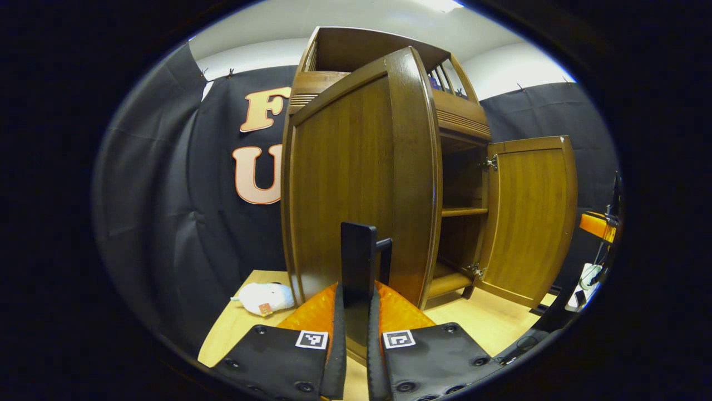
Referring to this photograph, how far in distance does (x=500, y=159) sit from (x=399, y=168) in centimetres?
45.9

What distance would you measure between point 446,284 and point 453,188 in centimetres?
39.8

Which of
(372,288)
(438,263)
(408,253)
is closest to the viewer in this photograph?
(372,288)

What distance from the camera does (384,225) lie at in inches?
6.18

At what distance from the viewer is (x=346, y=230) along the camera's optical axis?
0.118 metres

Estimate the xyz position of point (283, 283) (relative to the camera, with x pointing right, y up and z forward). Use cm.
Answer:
(-31.1, -40.3, 67.0)

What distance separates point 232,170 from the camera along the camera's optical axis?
717 millimetres

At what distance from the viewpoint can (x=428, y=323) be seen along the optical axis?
0.228 feet

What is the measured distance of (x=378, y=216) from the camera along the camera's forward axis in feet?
0.535

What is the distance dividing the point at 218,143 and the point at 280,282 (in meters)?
0.848

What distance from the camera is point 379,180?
0.163 meters

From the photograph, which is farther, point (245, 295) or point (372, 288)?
point (245, 295)

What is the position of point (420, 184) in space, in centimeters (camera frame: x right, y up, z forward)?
(4.9, 1.6, 12.5)

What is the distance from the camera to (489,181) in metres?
0.417

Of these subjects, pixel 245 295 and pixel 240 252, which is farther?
pixel 240 252

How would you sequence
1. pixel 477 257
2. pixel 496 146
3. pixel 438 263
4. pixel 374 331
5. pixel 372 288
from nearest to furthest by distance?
pixel 374 331
pixel 372 288
pixel 496 146
pixel 477 257
pixel 438 263

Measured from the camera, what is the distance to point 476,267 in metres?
0.456

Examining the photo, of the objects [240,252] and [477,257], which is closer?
[477,257]

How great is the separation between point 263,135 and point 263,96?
0.290 metres

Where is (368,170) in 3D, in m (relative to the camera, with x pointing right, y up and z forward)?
(0.014, 0.036, 0.173)

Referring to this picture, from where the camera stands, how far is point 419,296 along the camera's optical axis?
0.122m

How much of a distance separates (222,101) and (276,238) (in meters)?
0.962

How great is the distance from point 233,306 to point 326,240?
1.703ft
